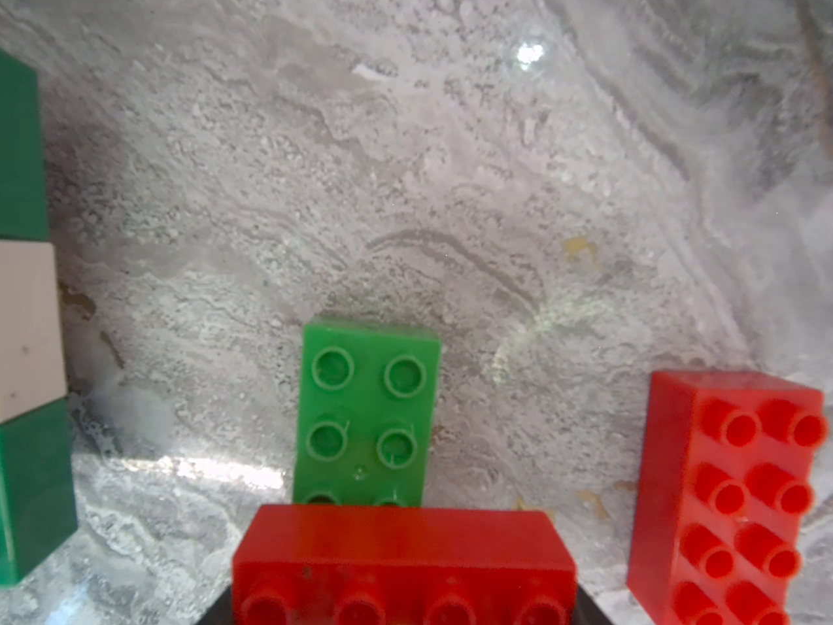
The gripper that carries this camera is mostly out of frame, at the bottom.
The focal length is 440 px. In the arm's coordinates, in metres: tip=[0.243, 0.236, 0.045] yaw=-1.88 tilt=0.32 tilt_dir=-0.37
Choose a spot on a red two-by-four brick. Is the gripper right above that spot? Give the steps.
Red two-by-four brick: at (403, 610)
Going straight down, the gripper lands at: (400, 607)
Error right in the picture ≈ 0.000 m
Error up in the picture ≈ 0.010 m
Picture right, in the arm's axes = (cos(yaw), sin(yaw)) = (cos(-1.88), sin(-1.88)) = (-0.304, -0.953)
Picture up, in the arm's axes = (-sin(yaw), cos(yaw)) = (0.953, -0.304)
Move = error right * picture right + error up * picture up = 0.000 * (-0.304, -0.953) + 0.010 * (0.953, -0.304) = (0.010, -0.003) m
Target = tip + move = (0.243, 0.236) + (0.010, -0.003) = (0.253, 0.233) m
Distance to move = sqrt(0.010^2 + (-0.003)^2) = 0.010 m
Lined up (within 0.02 m)? 0.010 < 0.02, so yes
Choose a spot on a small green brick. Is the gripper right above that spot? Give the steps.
Small green brick: at (367, 368)
Going straight down, the gripper lands at: (400, 607)
Error right in the picture ≈ -0.008 m
Error up in the picture ≈ 0.047 m
Picture right, in the arm's axes = (cos(yaw), sin(yaw)) = (cos(-1.88), sin(-1.88)) = (-0.304, -0.953)
Picture up, in the arm's axes = (-sin(yaw), cos(yaw)) = (0.953, -0.304)
Move = error right * picture right + error up * picture up = -0.008 * (-0.304, -0.953) + 0.047 * (0.953, -0.304) = (0.047, -0.007) m
Target = tip + move = (0.243, 0.236) + (0.047, -0.007) = (0.290, 0.229) m
Distance to move = sqrt(0.047^2 + (-0.007)^2) = 0.048 m
Lined up (within 0.02 m)? 0.048 >= 0.02, so no
